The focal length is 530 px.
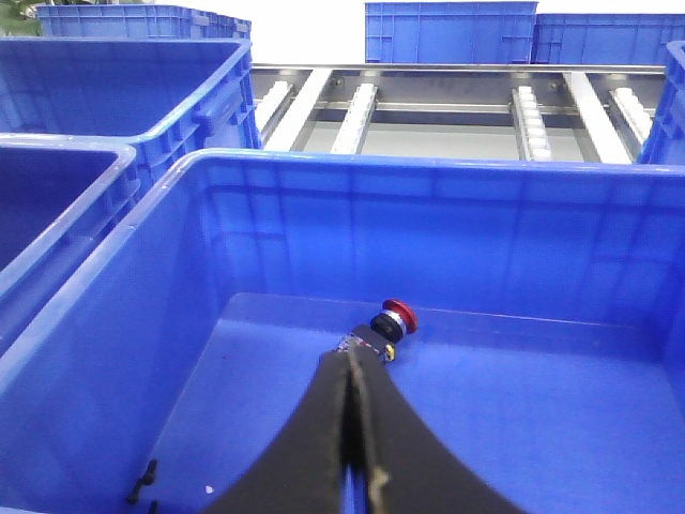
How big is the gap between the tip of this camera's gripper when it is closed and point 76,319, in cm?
24.9

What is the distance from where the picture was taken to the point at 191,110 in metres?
0.557

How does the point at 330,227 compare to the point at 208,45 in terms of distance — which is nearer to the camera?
the point at 330,227

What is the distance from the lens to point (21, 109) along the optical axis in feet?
2.759

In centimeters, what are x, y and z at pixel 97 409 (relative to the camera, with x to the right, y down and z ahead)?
(-15.2, 10.4, 33.5)

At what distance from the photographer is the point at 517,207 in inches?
16.92

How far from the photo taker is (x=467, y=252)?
0.465 metres

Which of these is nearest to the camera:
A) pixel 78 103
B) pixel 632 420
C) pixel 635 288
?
pixel 632 420

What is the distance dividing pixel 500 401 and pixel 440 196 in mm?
173

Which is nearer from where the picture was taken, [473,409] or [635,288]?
[473,409]

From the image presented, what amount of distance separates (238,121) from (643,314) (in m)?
0.514

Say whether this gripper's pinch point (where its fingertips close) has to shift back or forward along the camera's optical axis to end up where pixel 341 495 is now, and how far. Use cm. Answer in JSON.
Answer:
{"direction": "back", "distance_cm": 4.9}

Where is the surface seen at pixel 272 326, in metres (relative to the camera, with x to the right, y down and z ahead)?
(-0.064, 0.078, 0.508)

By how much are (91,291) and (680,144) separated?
1.983 ft

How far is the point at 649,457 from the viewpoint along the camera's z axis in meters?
0.384

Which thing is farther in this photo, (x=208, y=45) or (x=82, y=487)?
(x=208, y=45)

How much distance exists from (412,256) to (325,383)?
389 millimetres

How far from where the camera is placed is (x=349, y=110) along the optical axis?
0.990 m

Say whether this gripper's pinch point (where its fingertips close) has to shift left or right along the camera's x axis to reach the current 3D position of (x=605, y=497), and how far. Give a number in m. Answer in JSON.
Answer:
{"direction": "right", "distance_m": 0.179}

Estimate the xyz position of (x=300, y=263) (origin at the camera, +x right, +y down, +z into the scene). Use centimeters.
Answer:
(-3.8, 1.9, 50.8)

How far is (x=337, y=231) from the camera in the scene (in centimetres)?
47.7

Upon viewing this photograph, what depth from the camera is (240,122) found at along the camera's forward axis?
708mm

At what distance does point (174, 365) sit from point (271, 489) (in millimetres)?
396

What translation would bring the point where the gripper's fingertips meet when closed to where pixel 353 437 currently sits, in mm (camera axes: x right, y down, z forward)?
(0, 2, -22)

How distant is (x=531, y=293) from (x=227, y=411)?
0.936 ft

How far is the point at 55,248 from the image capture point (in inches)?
14.47

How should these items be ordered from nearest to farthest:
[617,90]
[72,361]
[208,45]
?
1. [72,361]
2. [208,45]
3. [617,90]
